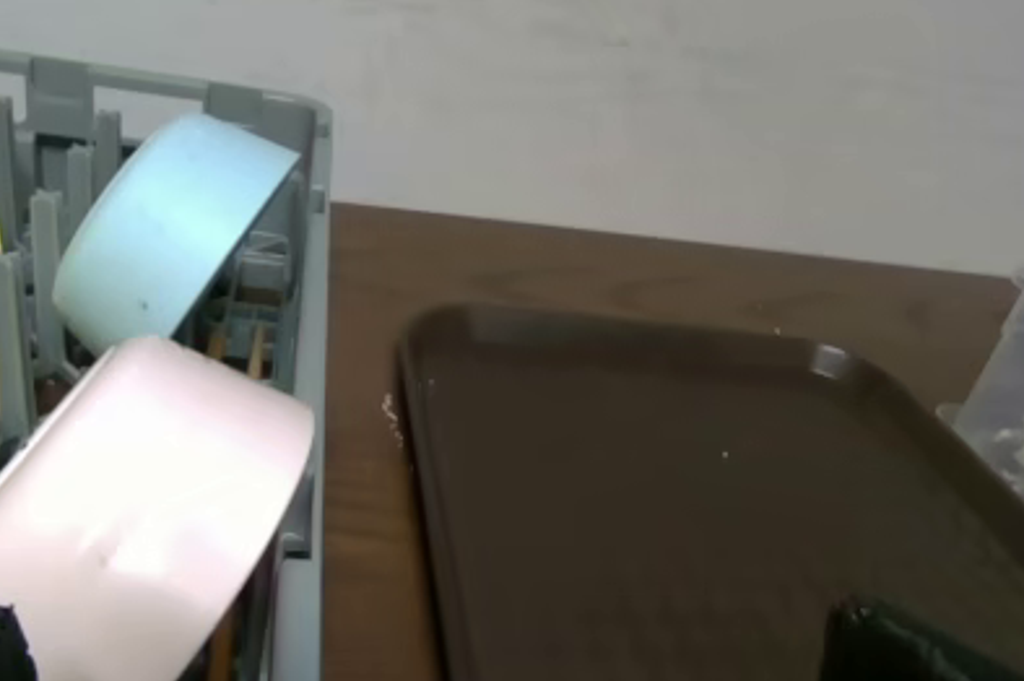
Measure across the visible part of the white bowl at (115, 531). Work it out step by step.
Physical size ~ 5.4 cm
Opposite edges: (0, 474), (201, 646)
Size in pixels = sqrt((201 - 0)**2 + (646 - 474)**2) = 265 px
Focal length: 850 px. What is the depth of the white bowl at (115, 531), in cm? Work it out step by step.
Depth = focal length * physical size / size in pixels = 850 * 5.4 / 265 = 17.3 cm
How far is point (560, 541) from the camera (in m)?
0.345
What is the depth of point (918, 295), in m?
0.652
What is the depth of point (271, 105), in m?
0.471
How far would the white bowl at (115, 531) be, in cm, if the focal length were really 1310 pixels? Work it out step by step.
Depth = focal length * physical size / size in pixels = 1310 * 5.4 / 265 = 26.7 cm
